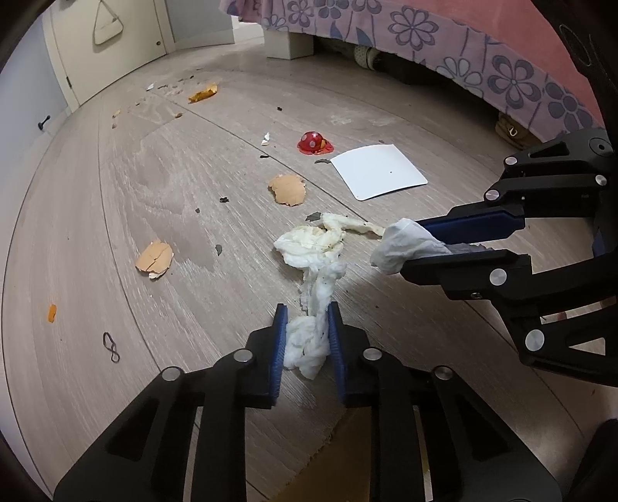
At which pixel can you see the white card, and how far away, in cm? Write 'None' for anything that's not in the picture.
(379, 170), 19 cm
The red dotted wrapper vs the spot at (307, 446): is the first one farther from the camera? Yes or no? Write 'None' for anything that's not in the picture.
Yes.
